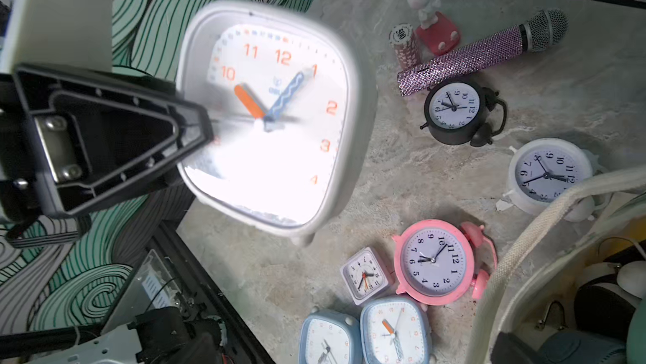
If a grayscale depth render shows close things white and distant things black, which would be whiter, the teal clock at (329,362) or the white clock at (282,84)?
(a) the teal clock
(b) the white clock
b

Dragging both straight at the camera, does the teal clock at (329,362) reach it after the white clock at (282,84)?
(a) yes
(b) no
a

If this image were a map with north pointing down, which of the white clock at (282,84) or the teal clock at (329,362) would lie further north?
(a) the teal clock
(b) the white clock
a

